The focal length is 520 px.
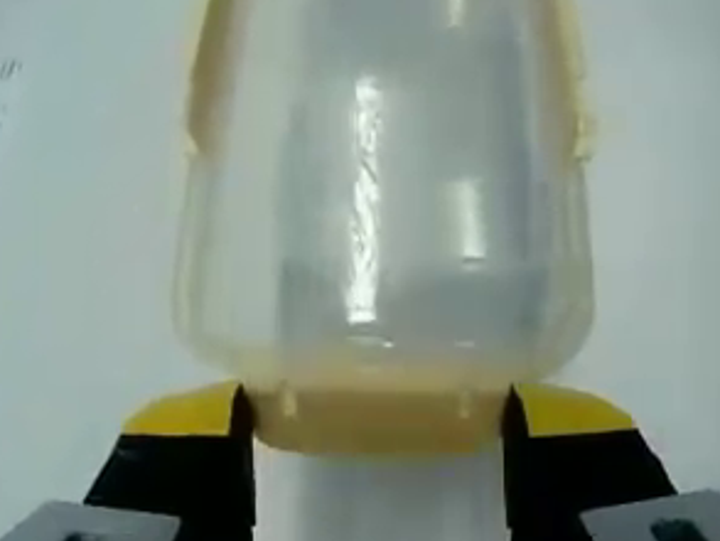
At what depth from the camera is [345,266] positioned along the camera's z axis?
198mm

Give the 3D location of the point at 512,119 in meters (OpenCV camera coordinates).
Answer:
(0.060, -0.058, 0.192)

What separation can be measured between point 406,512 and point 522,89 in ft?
0.61

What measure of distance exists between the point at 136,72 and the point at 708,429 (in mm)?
361

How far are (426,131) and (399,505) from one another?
0.16 meters

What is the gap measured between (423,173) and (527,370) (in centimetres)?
8.6

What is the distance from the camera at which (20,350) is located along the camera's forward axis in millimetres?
262

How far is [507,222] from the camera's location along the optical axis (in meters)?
0.19

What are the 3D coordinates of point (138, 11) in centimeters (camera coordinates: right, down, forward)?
(-14.8, -16.1, 28.8)

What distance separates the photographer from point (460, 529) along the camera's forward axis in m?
0.21

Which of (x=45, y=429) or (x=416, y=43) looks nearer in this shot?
(x=416, y=43)

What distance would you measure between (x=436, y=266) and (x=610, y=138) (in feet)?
0.36

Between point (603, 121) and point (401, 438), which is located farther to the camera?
point (603, 121)

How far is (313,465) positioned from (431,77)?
17.3cm

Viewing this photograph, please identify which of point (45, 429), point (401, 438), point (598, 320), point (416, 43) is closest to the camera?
point (401, 438)

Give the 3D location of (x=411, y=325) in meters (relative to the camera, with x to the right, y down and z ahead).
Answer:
(0.019, 0.021, 0.194)

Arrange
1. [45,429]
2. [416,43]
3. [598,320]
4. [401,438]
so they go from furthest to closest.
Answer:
[45,429]
[598,320]
[416,43]
[401,438]

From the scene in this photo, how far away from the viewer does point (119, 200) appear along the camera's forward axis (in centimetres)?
26.4

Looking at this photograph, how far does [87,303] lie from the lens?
0.844 feet

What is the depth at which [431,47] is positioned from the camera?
0.19m

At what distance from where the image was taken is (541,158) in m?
0.19

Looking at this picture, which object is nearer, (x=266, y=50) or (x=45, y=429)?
(x=266, y=50)

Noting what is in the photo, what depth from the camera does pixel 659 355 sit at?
0.20 m
